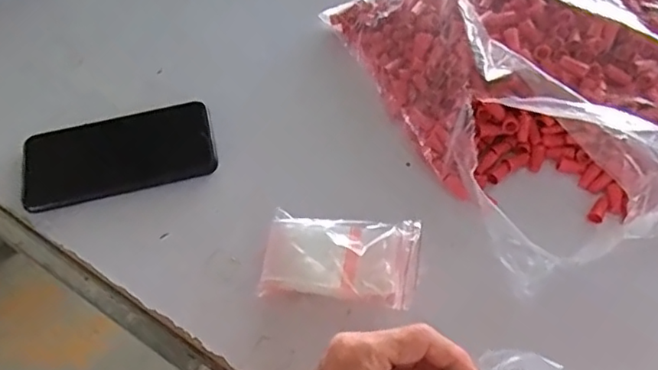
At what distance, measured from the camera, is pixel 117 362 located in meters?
1.204

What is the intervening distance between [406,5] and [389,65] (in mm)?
60

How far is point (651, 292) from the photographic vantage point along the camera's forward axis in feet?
1.489

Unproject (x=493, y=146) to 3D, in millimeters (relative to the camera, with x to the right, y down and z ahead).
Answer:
(137, -32, 494)

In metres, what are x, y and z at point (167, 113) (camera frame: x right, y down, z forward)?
(-0.142, -0.063, 0.519)

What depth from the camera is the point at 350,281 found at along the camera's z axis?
1.415 feet

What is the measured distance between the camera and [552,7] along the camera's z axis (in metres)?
0.515

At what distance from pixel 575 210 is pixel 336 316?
21.5cm

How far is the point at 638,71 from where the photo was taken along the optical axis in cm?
49.1

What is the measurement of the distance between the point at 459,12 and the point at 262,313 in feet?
0.975

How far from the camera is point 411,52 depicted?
0.539 m

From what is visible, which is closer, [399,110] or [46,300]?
[399,110]

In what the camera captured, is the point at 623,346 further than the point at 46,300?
No

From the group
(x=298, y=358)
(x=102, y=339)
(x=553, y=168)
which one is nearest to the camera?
(x=298, y=358)

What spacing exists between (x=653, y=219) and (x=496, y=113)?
14.2 centimetres

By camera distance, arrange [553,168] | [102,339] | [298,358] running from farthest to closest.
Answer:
[102,339], [553,168], [298,358]

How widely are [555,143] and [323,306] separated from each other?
237 mm

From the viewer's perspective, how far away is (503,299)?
0.454 meters

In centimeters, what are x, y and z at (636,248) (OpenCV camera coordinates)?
(24.0, 4.9, 46.1)

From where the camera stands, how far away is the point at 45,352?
122.1 cm

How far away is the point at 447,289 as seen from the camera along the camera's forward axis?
0.458 meters

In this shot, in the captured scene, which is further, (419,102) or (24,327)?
(24,327)

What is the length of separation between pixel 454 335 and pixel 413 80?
0.220 m
